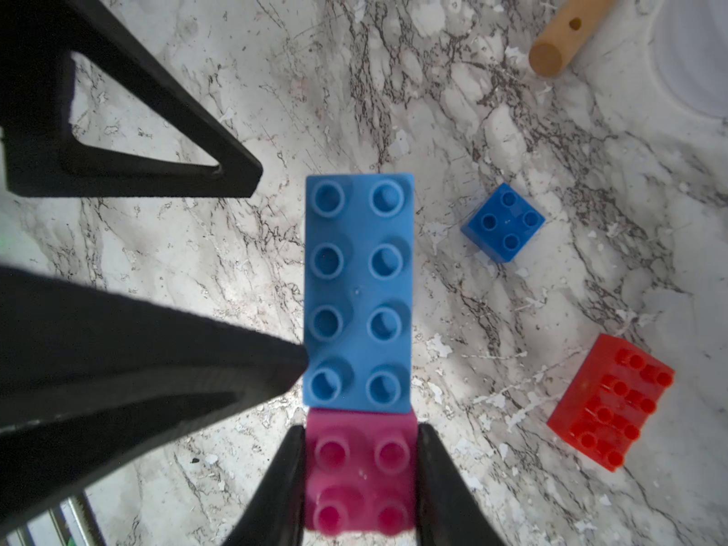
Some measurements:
the pink brick at <361, 467> camera distance: 79 millimetres
camera proximity the light-blue brick at <358, 289> vs the spot at <565, 279>: the light-blue brick at <358, 289>
depth to the spot at <386, 284>: 83 millimetres
camera range to the spot at <616, 84>: 196 millimetres
depth at the spot at <290, 513>: 70 millimetres
the spot at <144, 499> z-depth: 213 millimetres
the spot at <532, 486> camera depth: 198 millimetres
